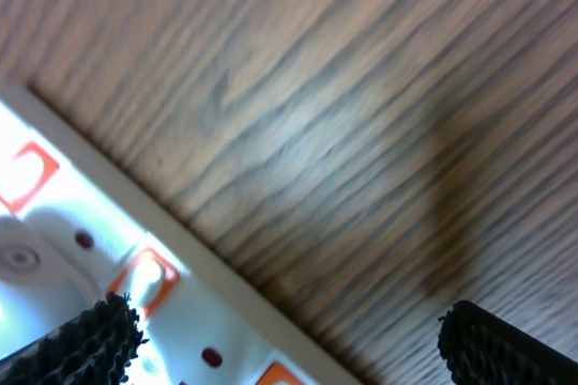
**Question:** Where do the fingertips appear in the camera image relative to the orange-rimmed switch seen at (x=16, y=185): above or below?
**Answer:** below

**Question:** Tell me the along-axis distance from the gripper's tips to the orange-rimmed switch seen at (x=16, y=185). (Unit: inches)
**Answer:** 1.2 in

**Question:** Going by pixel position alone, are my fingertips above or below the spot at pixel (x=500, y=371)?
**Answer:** above

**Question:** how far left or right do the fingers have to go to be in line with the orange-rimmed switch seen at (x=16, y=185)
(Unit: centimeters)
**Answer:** 9.2 cm to the left

